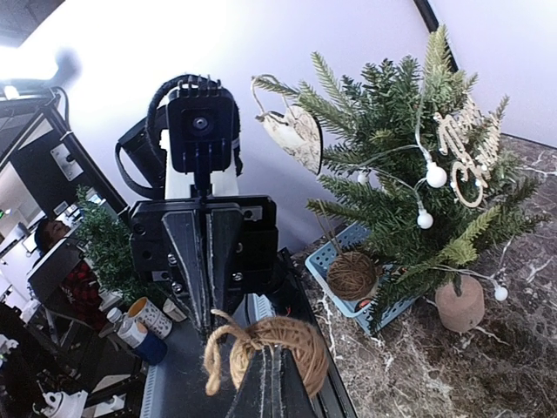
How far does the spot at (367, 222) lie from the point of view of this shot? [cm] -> approx. 27.6 centimeters
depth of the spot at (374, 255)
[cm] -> approx. 30.4 centimeters
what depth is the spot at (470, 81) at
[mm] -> approx. 223 millimeters
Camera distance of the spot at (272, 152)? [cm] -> approx. 74.8 centimeters
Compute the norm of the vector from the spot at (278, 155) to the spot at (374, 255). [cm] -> approx. 49.6 centimeters
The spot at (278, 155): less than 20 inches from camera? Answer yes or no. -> no
